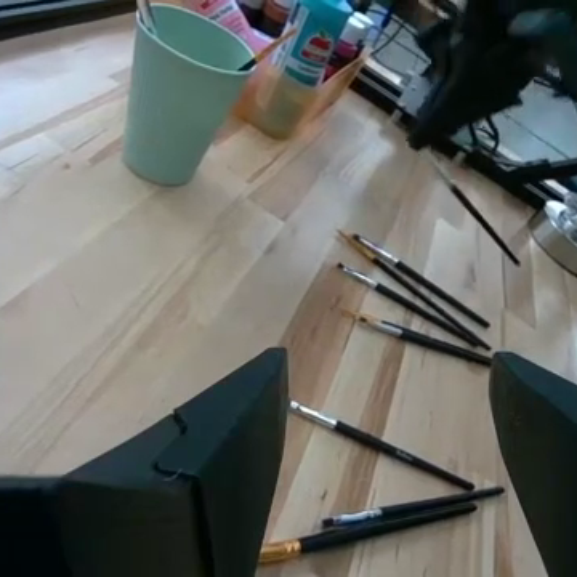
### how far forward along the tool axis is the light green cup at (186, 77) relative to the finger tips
25.7 cm

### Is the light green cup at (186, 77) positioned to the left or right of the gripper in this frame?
left

